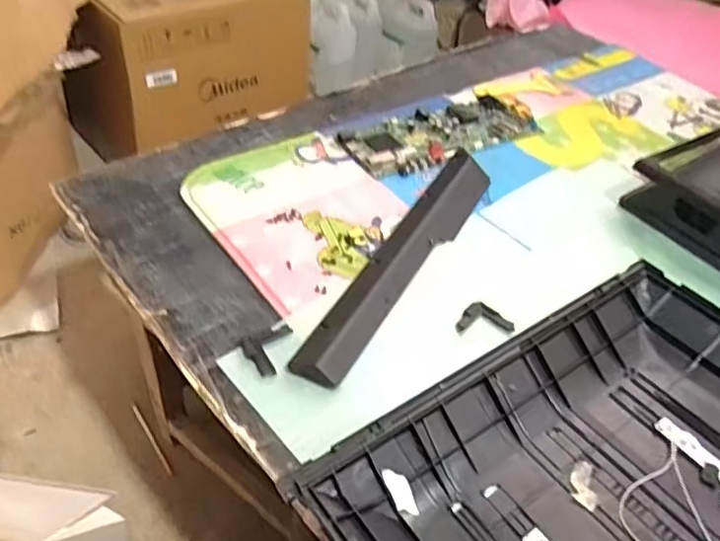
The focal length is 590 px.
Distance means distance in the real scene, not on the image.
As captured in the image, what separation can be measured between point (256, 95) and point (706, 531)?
915mm

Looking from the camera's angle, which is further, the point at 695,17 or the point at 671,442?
the point at 695,17

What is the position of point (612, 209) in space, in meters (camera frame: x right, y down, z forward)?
(0.303, -0.073, 0.710)

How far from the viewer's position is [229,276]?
577mm

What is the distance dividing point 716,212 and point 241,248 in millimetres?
505

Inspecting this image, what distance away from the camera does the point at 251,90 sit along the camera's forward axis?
104.6 centimetres

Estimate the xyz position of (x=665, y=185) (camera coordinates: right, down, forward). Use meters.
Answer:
(0.338, -0.094, 0.658)

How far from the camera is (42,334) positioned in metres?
0.848

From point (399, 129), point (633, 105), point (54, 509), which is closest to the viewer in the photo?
point (54, 509)

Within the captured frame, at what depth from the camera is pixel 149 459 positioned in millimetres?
732

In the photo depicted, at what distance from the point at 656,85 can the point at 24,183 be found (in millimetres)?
950

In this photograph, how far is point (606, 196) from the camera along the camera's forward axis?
0.741 meters

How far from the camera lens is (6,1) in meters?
0.644

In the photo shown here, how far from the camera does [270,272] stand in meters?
0.579

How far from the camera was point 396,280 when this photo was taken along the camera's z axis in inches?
22.45

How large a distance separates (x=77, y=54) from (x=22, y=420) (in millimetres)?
485

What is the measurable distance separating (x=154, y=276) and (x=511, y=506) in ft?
1.225

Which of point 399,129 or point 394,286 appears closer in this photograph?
point 394,286

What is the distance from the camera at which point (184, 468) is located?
28.63 inches

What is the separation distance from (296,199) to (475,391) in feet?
1.002

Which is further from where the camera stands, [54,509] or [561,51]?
[561,51]

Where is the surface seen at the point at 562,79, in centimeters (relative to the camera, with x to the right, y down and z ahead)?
(33.1, -31.1, 96.8)

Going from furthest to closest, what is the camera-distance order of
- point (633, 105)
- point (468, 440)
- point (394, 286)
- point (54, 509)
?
point (633, 105) > point (394, 286) > point (468, 440) > point (54, 509)
